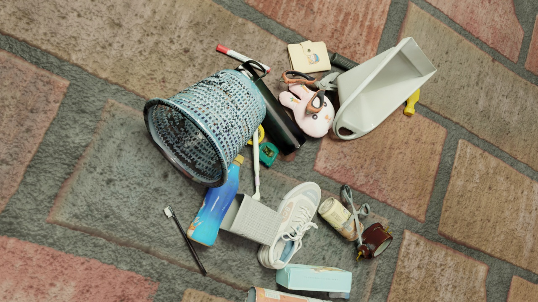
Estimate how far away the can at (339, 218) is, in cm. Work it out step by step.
Edge pixels: (321, 203), (357, 237)
Physical size ~ 12.9 cm
Size in the image = sqrt((357 - 321)**2 + (237 - 203)**2) = 50 px
Focal length ~ 390 px
Distance from the camera = focal length * physical size / size in the image = 390 * 12.9 / 50 = 100.6 cm
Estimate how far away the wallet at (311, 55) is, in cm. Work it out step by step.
Edge pixels: (289, 57), (329, 57)
Physical size ~ 10.8 cm
Size in the image = 329 - 289 = 40 px
Distance from the camera = focal length * physical size / size in the image = 390 * 10.8 / 40 = 105.3 cm
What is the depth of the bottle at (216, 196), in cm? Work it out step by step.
Edge pixels: (241, 155), (197, 243)
Physical size ~ 22.4 cm
Size in the image = sqrt((241 - 197)**2 + (243 - 155)**2) = 98 px
Distance from the camera = focal length * physical size / size in the image = 390 * 22.4 / 98 = 89.1 cm
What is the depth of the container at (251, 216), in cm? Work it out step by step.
Edge pixels: (227, 210), (277, 230)
Physical size ~ 12.6 cm
Size in the image = sqrt((277 - 227)**2 + (230 - 210)**2) = 54 px
Distance from the camera = focal length * physical size / size in the image = 390 * 12.6 / 54 = 91.0 cm
